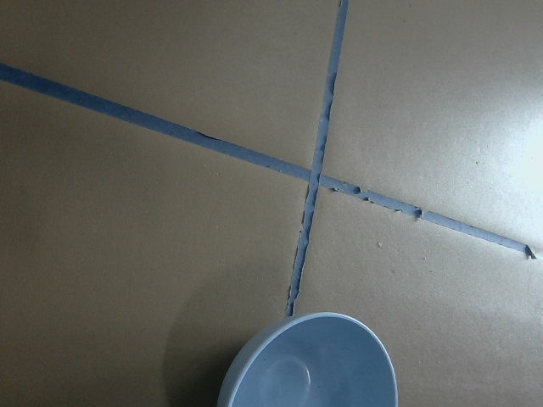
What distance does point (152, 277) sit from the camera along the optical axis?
0.265 metres

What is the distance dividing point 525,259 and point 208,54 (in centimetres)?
41.8

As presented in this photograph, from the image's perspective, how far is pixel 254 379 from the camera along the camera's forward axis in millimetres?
279

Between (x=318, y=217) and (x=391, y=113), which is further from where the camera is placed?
(x=391, y=113)

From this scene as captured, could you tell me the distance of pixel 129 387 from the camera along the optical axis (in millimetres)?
253

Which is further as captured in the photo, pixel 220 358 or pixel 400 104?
pixel 400 104

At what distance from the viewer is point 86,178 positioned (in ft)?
0.822

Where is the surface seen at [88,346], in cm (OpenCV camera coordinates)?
(-11.4, 8.7, 24.4)

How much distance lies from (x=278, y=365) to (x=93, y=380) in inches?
4.93

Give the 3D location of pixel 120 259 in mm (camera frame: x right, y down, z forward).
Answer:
(-99, 35, 256)

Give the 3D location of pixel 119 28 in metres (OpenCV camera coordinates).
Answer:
(-0.103, -0.120, 0.266)

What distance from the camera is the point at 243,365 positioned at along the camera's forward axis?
0.741ft

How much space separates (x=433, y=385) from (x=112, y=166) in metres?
0.347

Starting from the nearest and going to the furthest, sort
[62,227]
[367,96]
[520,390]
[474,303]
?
1. [62,227]
2. [367,96]
3. [474,303]
4. [520,390]

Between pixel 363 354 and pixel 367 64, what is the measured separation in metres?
0.252

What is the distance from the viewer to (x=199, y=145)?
286 millimetres

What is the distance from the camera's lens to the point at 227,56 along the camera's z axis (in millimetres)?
301

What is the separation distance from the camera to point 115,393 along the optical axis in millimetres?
249

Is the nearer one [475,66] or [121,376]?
[121,376]

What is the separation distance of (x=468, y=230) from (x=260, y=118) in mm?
258

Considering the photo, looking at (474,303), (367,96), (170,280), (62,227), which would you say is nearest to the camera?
(62,227)

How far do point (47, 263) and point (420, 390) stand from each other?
0.333 metres

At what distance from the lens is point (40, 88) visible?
24.2 centimetres
